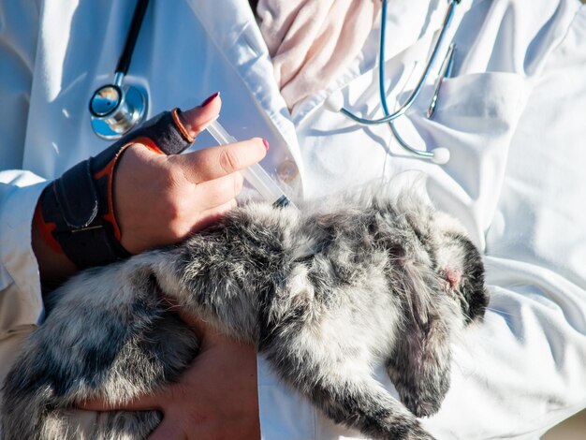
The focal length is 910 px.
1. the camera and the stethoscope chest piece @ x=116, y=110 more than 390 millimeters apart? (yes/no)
Yes.
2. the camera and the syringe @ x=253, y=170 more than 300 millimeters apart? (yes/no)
Yes.
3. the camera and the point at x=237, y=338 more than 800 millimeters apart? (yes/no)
No.
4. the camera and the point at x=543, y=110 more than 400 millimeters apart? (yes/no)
Yes.
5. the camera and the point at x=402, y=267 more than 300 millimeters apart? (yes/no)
Yes.
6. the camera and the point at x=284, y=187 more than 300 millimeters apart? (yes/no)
Yes.
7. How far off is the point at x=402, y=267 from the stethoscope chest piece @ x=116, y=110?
Somewhere around 234 millimeters.
